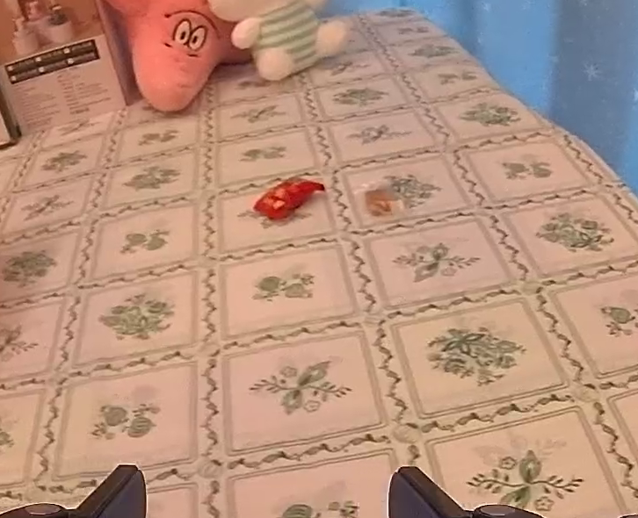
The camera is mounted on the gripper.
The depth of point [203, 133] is 24.1 inches.
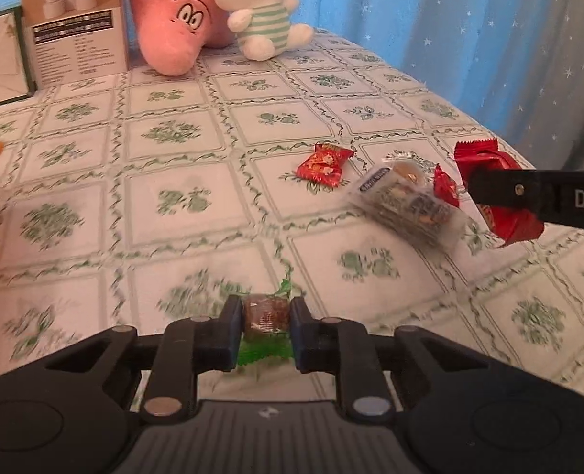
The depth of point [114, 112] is 12.4 inches.
